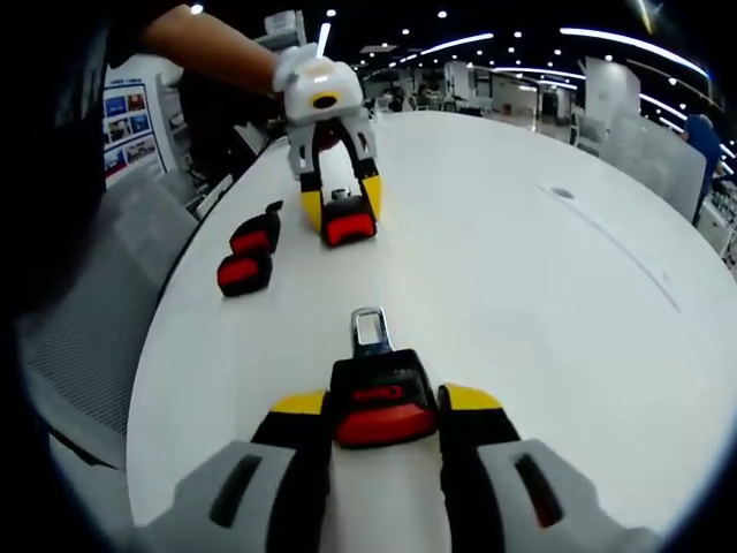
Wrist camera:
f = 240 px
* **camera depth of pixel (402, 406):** 4 inches
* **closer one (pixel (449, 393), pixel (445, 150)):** Pixel (449, 393)
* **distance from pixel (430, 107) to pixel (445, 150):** 204 inches
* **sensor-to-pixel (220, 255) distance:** 11 inches
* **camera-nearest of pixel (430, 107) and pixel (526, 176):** Pixel (526, 176)
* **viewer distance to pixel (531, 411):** 4 inches
